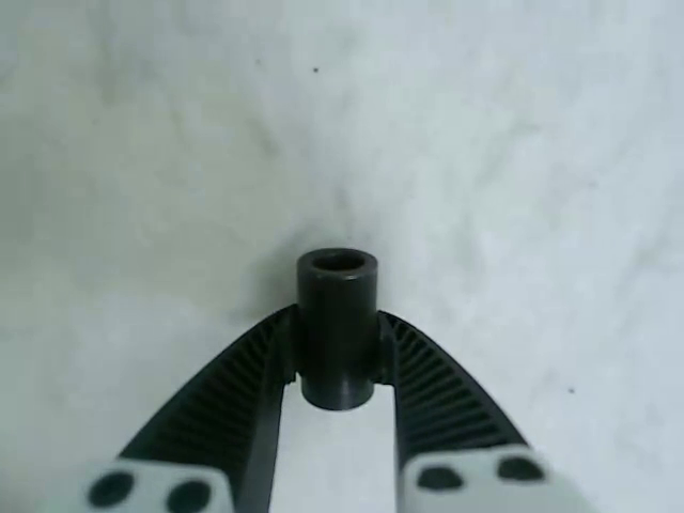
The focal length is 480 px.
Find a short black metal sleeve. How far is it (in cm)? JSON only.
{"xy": [336, 278], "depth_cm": 11.6}
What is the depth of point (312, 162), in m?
0.13
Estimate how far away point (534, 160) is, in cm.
12.8
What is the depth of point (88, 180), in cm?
12.8
